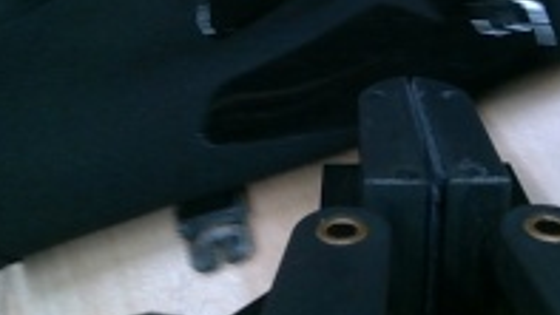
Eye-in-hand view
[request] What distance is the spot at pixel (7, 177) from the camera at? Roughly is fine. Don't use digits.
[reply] twelve centimetres
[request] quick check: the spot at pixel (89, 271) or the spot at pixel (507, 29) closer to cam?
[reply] the spot at pixel (507, 29)
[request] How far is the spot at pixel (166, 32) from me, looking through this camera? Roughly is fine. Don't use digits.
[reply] eleven centimetres
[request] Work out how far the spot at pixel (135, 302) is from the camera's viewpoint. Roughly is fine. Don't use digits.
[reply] twelve centimetres
